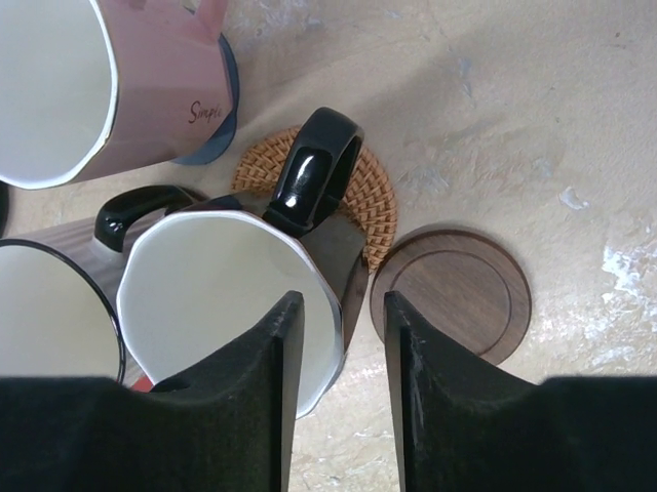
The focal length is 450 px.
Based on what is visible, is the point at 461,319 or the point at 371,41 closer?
the point at 371,41

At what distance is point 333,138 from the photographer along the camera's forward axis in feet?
0.468

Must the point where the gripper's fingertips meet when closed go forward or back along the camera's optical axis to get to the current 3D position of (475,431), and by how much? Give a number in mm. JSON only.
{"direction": "back", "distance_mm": 99}

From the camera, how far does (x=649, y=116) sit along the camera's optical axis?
0.672ft

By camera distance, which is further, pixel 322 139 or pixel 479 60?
pixel 479 60

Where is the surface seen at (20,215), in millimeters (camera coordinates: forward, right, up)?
(318, -215, 21)

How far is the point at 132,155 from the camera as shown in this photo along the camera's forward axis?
17.6 cm

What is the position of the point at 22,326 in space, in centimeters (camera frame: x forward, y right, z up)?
(21.9, -14.7, -3.9)

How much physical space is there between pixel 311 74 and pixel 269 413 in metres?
0.194

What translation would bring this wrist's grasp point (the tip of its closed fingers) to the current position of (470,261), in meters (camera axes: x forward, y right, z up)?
(0.091, 0.073, 0.009)

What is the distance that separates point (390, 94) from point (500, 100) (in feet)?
0.182

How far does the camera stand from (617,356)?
0.783ft

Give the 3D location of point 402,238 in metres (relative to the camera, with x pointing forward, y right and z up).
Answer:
(0.251, 0.042, 0.004)

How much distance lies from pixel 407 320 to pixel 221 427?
0.063 m

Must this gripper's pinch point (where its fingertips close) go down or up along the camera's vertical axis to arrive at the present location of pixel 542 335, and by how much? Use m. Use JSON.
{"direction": "down", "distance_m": 0.033}

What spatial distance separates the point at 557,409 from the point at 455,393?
29 mm

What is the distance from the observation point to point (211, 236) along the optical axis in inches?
6.91

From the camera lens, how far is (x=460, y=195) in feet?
0.779

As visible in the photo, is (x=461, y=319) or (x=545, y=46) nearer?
(x=545, y=46)

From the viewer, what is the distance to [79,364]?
0.224m

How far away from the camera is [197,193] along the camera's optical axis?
10.93 inches

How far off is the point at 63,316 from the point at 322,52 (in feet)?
0.616

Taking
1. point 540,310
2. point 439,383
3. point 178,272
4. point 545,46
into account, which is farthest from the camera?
point 540,310

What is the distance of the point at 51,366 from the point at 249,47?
19.3cm

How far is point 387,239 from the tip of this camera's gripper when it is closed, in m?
0.106

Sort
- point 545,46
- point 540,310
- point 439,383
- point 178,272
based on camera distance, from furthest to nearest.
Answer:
1. point 540,310
2. point 545,46
3. point 178,272
4. point 439,383

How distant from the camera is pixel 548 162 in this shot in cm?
22.2
